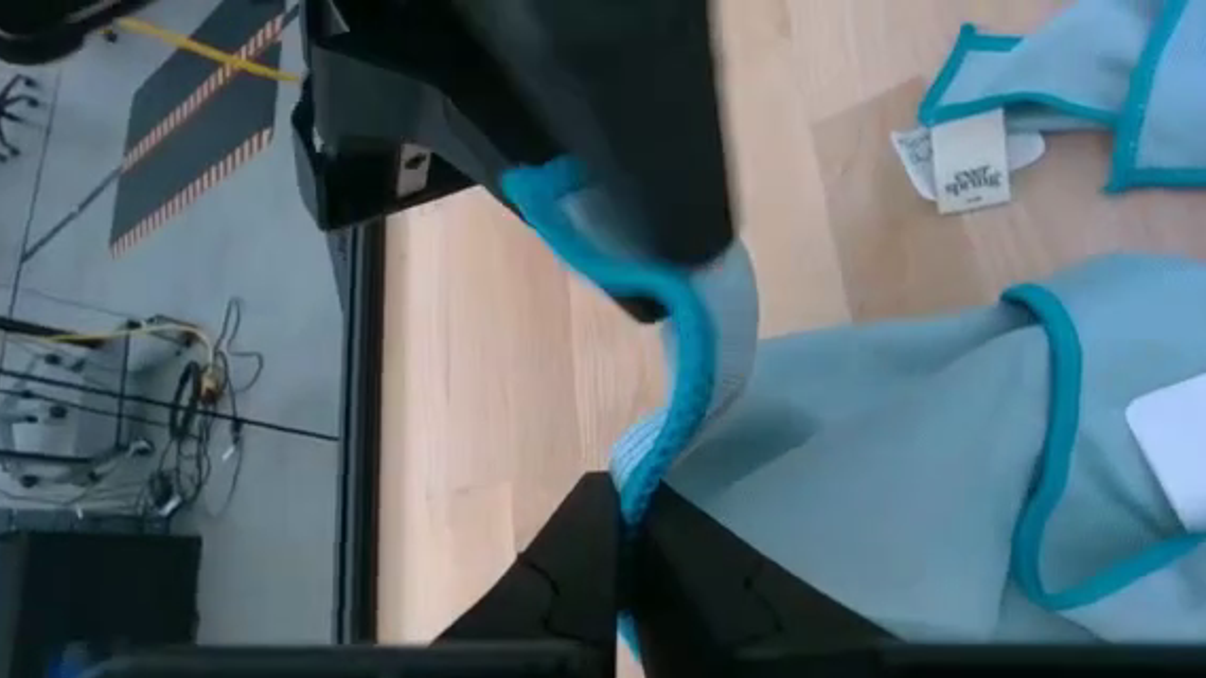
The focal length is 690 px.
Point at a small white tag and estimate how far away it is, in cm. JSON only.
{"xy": [965, 138], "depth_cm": 26.6}
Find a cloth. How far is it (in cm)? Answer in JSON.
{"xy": [1120, 70], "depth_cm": 23.6}
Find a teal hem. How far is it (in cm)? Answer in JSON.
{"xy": [1026, 295], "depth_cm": 22.6}
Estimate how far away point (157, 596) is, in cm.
216.1
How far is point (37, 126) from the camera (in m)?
4.630
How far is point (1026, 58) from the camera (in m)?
0.257
